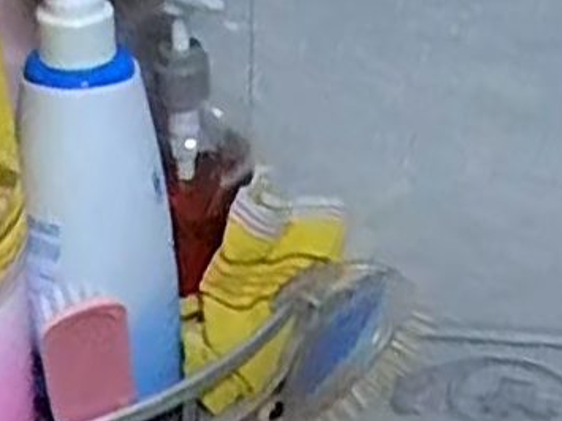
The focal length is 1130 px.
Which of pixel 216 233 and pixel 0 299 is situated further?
pixel 216 233

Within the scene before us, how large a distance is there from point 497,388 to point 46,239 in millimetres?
287

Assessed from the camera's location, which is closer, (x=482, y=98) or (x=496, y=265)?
(x=482, y=98)

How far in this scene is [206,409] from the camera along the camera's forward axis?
50.2 cm

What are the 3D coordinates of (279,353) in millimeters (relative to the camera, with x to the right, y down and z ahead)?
(-1, 65, 516)

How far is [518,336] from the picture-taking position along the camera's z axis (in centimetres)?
59.3

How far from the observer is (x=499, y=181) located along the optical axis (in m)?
0.52

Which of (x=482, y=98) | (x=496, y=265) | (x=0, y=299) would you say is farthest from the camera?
(x=496, y=265)

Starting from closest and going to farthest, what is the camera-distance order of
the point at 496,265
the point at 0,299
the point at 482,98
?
the point at 0,299, the point at 482,98, the point at 496,265

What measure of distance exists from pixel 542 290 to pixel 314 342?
0.13 meters

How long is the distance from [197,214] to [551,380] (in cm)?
22.8

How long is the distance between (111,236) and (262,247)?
7.2 centimetres

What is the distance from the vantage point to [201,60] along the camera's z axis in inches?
19.63

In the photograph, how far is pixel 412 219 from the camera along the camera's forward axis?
55.0 centimetres

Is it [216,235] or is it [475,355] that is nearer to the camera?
[216,235]

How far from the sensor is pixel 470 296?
57.5 cm

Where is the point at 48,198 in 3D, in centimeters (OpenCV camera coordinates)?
(-9.0, -0.5, 43.3)

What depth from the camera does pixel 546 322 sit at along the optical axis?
585 millimetres

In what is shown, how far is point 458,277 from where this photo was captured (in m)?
0.56

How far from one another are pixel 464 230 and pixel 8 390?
0.23m

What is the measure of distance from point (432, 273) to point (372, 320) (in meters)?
0.08

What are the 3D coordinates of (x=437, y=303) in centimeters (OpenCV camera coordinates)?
(8.0, 4.7, 58.0)

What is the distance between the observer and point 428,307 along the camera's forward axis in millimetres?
583
